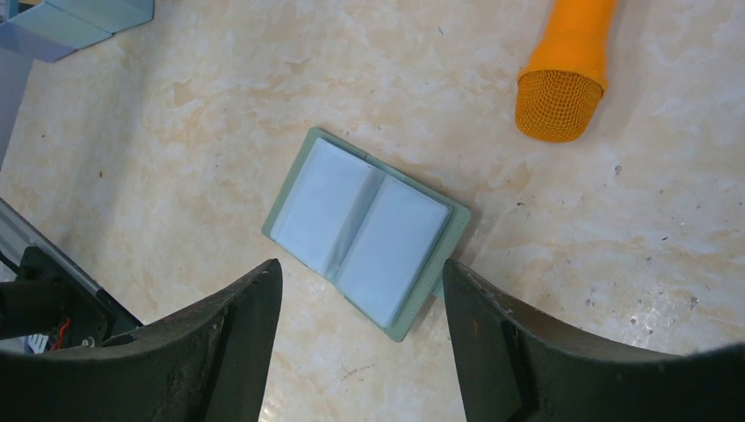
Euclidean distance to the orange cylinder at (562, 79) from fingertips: 6.1in
